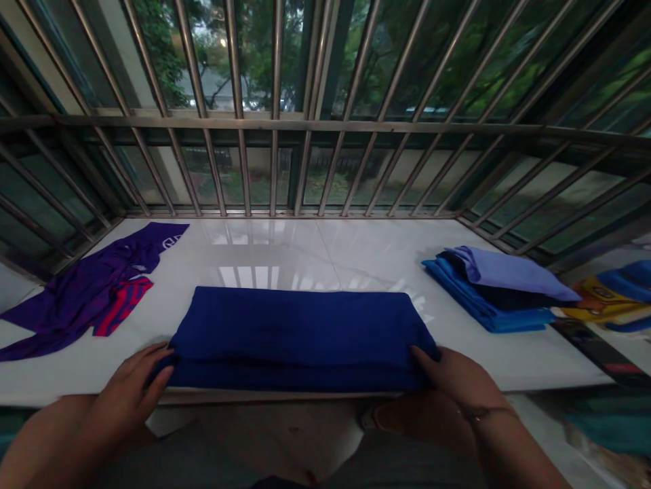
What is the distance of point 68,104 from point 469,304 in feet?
4.112

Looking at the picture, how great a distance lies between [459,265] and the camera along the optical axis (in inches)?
25.87

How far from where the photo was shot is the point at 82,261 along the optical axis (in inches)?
18.87

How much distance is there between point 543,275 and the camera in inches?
24.82

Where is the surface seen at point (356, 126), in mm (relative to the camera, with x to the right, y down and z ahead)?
(81, -447, 625)

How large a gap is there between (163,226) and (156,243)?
0.407 feet

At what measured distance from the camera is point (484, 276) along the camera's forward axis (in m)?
0.588

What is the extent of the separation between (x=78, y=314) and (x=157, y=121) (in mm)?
670

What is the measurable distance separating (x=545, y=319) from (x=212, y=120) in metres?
1.049

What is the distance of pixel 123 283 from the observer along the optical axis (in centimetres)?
44.1

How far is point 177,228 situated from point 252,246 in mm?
392

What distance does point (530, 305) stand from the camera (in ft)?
1.968

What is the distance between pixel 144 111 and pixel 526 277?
1.120 m

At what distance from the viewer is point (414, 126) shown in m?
0.666

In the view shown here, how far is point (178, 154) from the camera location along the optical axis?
1.805 feet

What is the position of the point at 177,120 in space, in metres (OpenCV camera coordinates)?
(-0.399, -0.448, 0.476)

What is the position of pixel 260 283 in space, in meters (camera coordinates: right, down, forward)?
(-0.439, 0.347, 1.347)

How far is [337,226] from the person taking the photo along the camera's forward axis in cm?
100.5
